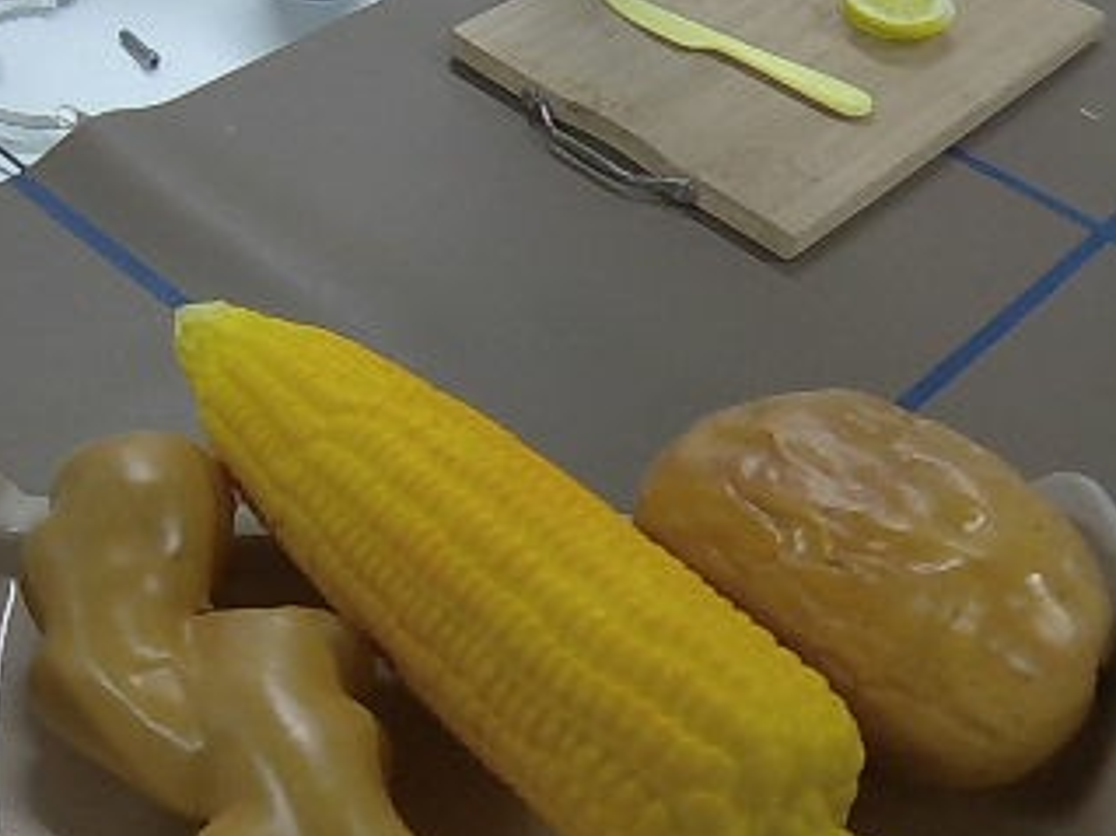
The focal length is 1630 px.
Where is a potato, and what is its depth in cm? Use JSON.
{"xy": [879, 540], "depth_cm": 24.4}
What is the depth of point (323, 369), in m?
0.268
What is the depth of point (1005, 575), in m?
0.240
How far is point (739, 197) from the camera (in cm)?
81.9
